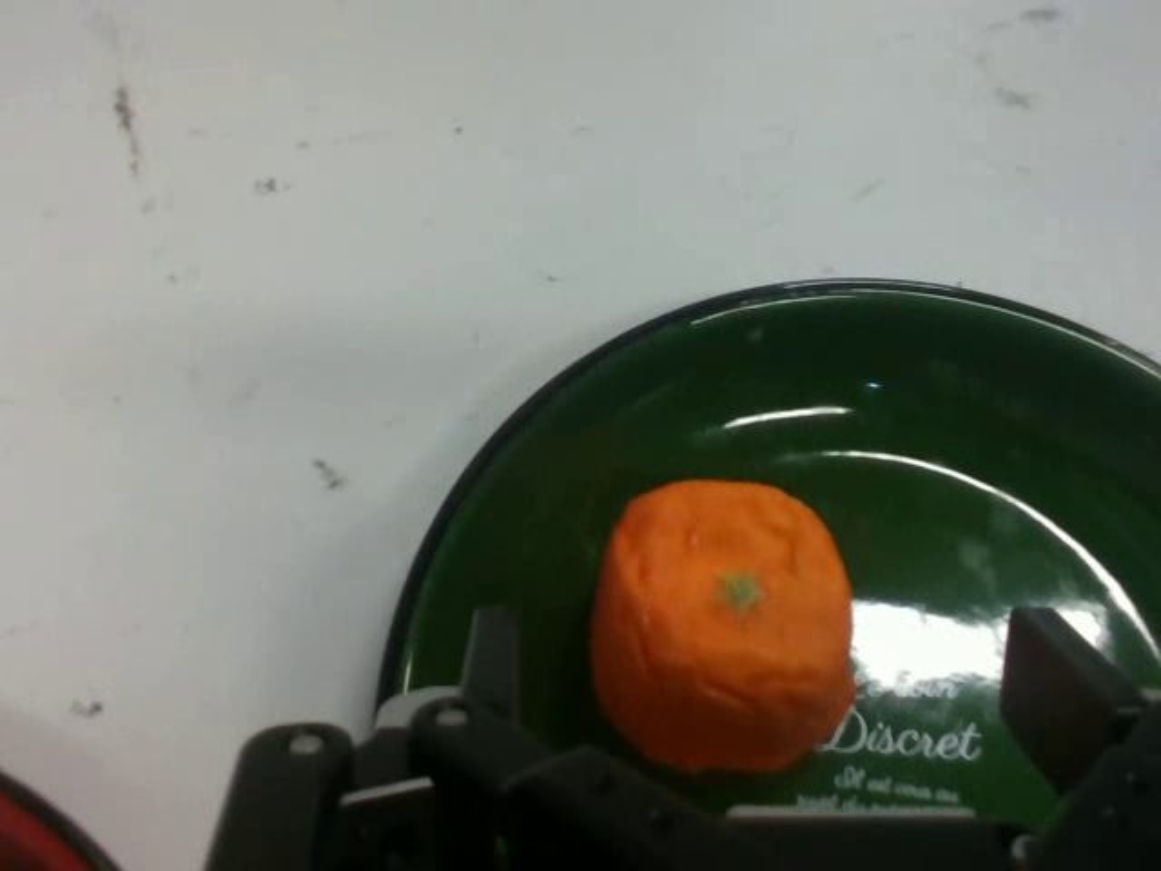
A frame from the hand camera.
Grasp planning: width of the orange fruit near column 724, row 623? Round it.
6 centimetres.
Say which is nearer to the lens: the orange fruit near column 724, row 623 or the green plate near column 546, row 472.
The orange fruit.
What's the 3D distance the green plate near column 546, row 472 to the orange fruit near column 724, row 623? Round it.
6 centimetres.
